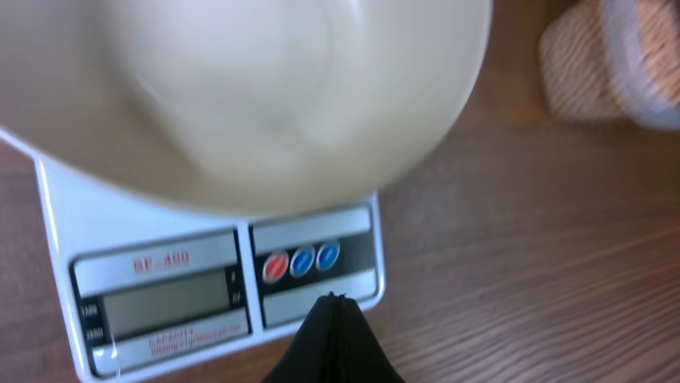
Pixel <80, 186> lies at roughly 0.14 m from the camera.
Given pixel <573, 179> and pixel <208, 137>, the farther one from the lens is pixel <573, 179>.
Of the two, pixel <272, 295> and pixel <561, 121>, the one nearest the camera is pixel <272, 295>.
